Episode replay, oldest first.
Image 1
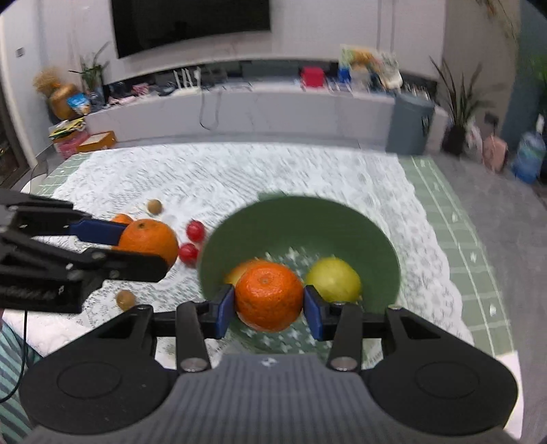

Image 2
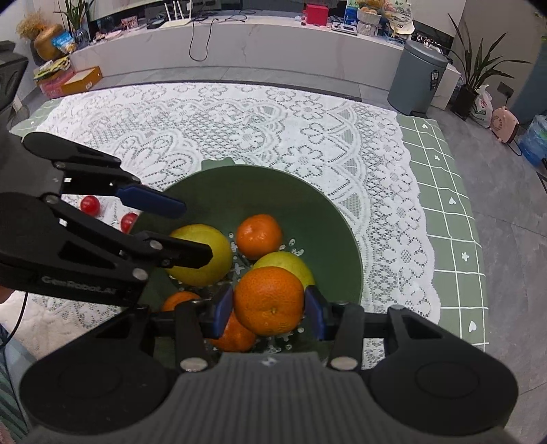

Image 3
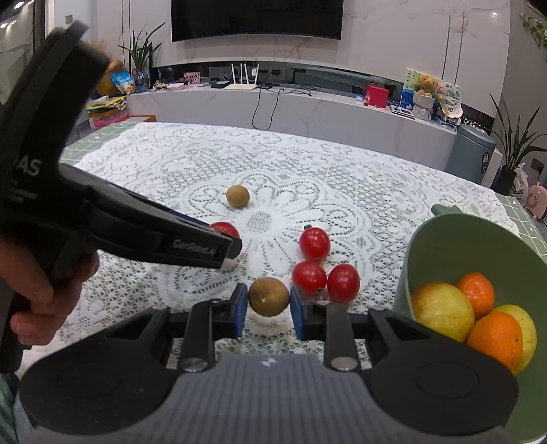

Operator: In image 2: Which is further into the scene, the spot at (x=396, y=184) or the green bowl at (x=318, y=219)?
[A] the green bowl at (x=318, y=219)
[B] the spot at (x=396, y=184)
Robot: [B] the spot at (x=396, y=184)
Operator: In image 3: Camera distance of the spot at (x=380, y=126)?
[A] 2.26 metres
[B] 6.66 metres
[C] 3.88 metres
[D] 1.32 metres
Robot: [D] 1.32 metres
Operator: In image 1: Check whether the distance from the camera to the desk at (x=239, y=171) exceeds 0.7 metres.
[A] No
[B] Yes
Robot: [A] No
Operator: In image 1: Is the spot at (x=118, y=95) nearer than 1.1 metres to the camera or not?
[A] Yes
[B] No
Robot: [B] No
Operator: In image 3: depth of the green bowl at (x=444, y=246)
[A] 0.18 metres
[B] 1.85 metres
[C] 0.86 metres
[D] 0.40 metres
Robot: [A] 0.18 metres
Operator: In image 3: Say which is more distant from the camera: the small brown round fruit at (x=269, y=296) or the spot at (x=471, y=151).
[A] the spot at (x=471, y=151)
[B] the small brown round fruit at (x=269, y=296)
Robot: [A] the spot at (x=471, y=151)
